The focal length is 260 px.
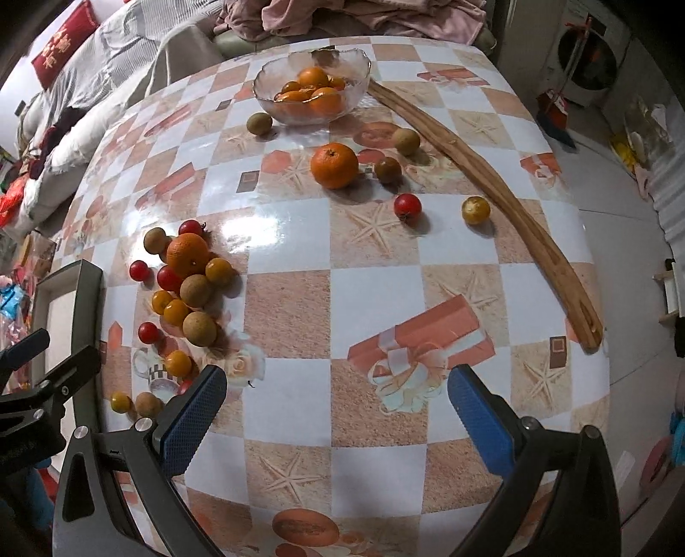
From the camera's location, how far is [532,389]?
14.8 centimetres

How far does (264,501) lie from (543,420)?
0.739ft

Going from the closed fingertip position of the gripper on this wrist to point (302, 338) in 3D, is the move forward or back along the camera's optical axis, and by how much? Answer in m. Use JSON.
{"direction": "forward", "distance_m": 0.052}

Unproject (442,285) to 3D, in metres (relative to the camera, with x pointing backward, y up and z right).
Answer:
(-0.178, 0.005, 0.076)

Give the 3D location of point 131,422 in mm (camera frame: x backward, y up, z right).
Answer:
(-179, -130, -205)

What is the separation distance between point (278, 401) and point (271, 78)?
328 millimetres

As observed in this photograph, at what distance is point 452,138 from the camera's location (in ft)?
0.653

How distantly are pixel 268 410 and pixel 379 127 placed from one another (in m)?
0.272

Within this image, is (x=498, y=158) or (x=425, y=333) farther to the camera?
(x=498, y=158)

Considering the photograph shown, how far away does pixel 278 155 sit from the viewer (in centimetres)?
22.8

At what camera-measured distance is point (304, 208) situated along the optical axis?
0.208 m

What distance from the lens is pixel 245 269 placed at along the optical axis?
20.1 cm

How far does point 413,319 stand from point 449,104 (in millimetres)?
252

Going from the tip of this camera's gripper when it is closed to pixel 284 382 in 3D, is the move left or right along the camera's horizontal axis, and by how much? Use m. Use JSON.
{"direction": "left", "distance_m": 0.037}

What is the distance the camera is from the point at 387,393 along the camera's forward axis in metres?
0.165

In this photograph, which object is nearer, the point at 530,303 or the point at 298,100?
the point at 530,303

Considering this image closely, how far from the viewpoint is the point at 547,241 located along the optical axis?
16.3 cm

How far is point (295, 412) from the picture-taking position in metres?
0.169

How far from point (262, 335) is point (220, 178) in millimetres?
166

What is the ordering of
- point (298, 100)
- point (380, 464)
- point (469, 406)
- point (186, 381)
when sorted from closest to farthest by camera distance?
point (469, 406) < point (380, 464) < point (186, 381) < point (298, 100)

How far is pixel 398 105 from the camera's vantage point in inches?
8.61

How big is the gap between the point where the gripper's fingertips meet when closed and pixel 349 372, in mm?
46

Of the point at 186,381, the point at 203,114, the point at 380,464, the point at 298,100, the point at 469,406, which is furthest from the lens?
the point at 203,114

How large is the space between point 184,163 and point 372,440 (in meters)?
0.338

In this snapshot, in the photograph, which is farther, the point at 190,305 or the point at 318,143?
the point at 318,143

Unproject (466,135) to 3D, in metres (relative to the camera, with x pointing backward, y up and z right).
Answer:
(-0.211, 0.162, 0.134)

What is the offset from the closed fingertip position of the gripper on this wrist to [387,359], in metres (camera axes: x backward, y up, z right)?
(-0.041, -0.008, 0.033)
